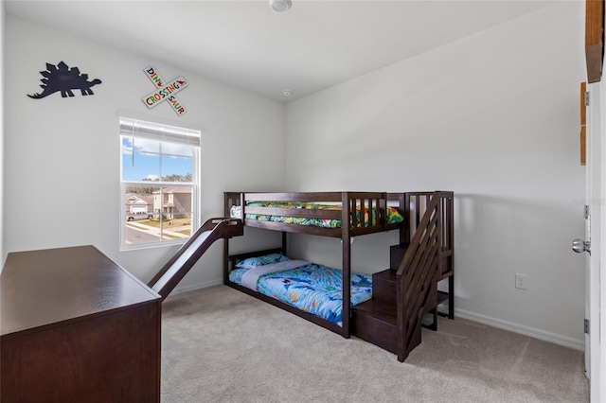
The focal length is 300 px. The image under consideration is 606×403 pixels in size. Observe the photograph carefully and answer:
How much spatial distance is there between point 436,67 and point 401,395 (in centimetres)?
276

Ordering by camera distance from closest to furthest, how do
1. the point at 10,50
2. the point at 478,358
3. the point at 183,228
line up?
the point at 478,358
the point at 10,50
the point at 183,228

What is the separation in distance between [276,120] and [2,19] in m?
2.84

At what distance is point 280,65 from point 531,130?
2.40m

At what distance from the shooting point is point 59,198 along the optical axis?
103 inches

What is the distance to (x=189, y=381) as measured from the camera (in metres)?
1.78

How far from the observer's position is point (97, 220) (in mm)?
2816

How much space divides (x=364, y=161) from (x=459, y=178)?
3.49ft

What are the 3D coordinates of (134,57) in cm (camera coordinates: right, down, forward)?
(-169, -145, 301)

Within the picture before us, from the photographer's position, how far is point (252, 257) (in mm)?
3859

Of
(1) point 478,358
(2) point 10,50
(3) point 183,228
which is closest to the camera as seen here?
(1) point 478,358

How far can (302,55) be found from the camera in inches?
118

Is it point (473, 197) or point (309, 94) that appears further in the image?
point (309, 94)

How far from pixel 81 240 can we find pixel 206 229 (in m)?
1.13

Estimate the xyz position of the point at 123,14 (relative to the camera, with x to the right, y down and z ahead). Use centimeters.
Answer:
(-141, -147, 236)

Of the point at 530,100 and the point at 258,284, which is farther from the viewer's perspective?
the point at 258,284

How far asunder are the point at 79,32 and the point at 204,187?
5.91ft

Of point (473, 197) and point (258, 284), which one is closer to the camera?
point (473, 197)

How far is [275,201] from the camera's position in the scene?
318cm

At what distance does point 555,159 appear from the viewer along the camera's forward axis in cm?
226

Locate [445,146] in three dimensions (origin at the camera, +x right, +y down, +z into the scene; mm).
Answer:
(1350, -525, 2840)

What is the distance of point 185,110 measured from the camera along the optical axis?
11.1ft

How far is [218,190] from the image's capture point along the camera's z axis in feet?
12.2
